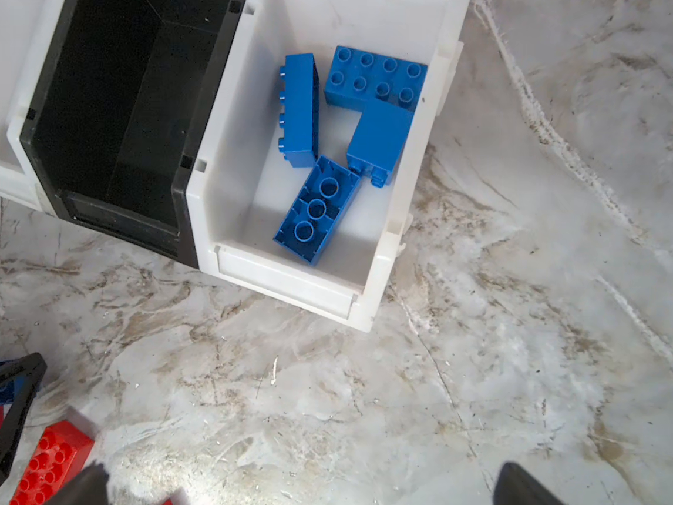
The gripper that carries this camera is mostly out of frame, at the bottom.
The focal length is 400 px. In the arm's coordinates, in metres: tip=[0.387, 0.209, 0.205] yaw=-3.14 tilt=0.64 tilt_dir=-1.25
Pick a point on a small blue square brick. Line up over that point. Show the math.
Small blue square brick: pixel (367, 77)
Spot straight below the gripper: (359, 376)
Offset right in the picture ~ 0.012 m
Offset up in the picture ~ 0.189 m
Picture right, in the arm's axes = (cos(yaw), sin(yaw)) = (cos(-3.14), sin(-3.14)) = (-1.000, -0.002)
Picture up, in the arm's axes = (-sin(yaw), cos(yaw)) = (0.002, -1.000)
Move = offset right * picture right + offset up * picture up = 0.012 * (-1.000, -0.002) + 0.189 * (0.002, -1.000) = (-0.012, -0.189) m
Target = tip + move = (0.387, 0.209) + (-0.012, -0.189) = (0.375, 0.020) m
Distance to move = sqrt((-0.012)**2 + (-0.189)**2) = 0.189 m
Lined up to begin with (within 0.02 m)? 0.189 >= 0.02, so no
